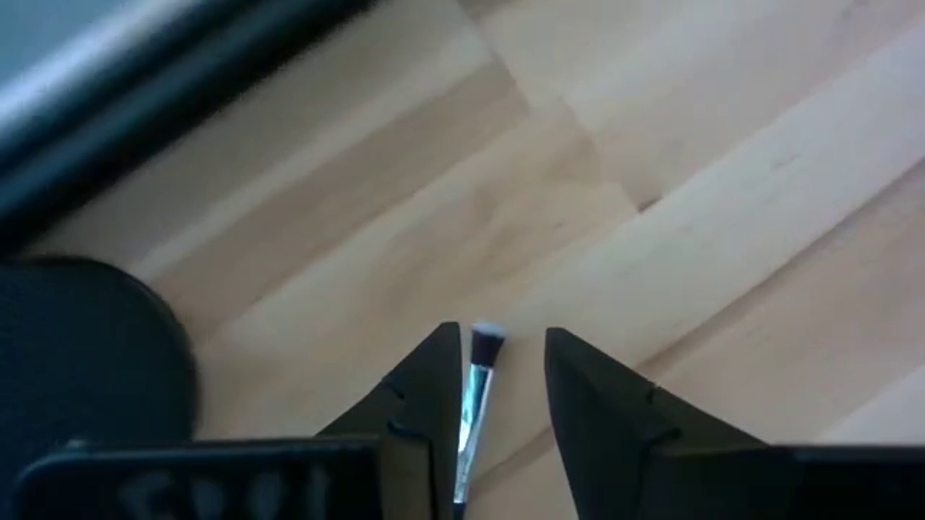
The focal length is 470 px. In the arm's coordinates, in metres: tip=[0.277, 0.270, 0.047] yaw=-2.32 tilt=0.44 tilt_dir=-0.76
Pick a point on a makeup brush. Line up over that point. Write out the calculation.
Makeup brush: pixel (480, 379)
Where the gripper would land: (500, 338)
Gap right in the image ~ -0.006 m
Gap up in the image ~ -0.013 m
Image right, in the arm's axes = (cos(yaw), sin(yaw)) = (cos(-2.32), sin(-2.32)) = (-0.681, -0.732)
Image up, in the arm's axes = (-sin(yaw), cos(yaw)) = (0.732, -0.681)
Move = gap right * image right + gap up * image up = -0.006 * (-0.681, -0.732) + (-0.013) * (0.732, -0.681) = (-0.005, 0.013) m
Goal = tip + move = (0.277, 0.270) + (-0.005, 0.013) = (0.272, 0.283) m
Length of the move = sqrt((-0.005)**2 + 0.013**2) = 0.014 m
Lined up already (within 0.02 m)? 0.014 < 0.02, so yes
